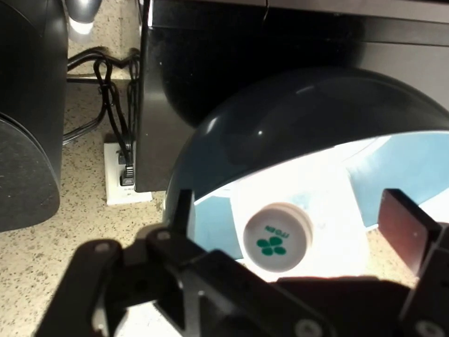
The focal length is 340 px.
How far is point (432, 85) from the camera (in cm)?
42.5
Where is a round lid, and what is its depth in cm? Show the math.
Position in the image: (278, 230)
Endpoints: (253, 261), (303, 211)
Size in pixels = sqrt((303 - 253)^2 + (261 - 211)^2) = 71 px
Actual size ≈ 3.3 cm
Depth = focal length * actual size / size in pixels = 340 * 3.3 / 71 = 15.8 cm
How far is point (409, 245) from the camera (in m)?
0.136
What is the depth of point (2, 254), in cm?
47.8
